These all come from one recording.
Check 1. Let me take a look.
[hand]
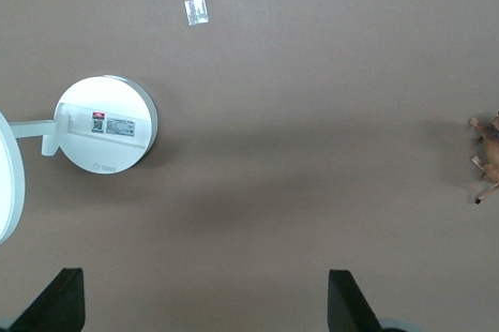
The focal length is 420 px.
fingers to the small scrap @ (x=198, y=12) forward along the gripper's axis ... 35.3 centimeters
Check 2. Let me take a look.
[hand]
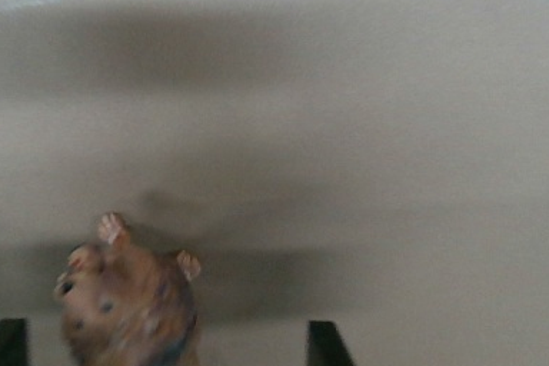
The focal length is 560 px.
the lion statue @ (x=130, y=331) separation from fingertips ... 3.9 centimeters
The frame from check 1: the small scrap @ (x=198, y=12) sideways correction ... 3.3 centimeters left
